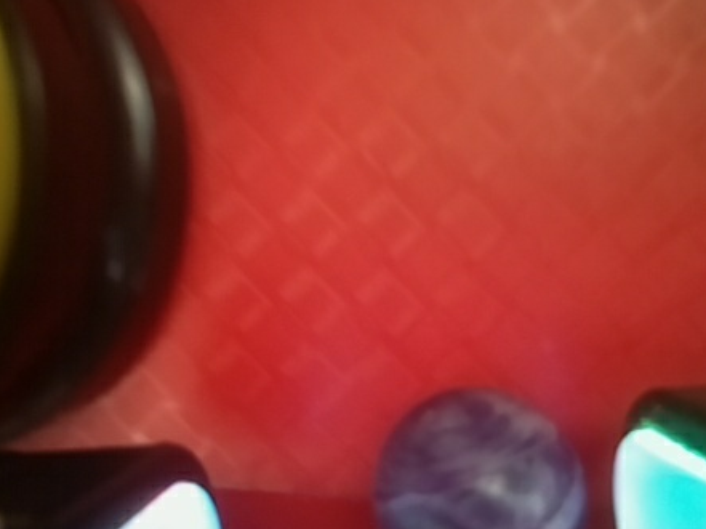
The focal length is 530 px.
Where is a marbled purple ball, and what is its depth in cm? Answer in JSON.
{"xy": [481, 483], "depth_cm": 5.5}
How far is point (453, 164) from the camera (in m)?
0.076
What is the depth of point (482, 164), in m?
0.076
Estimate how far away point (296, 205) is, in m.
0.078
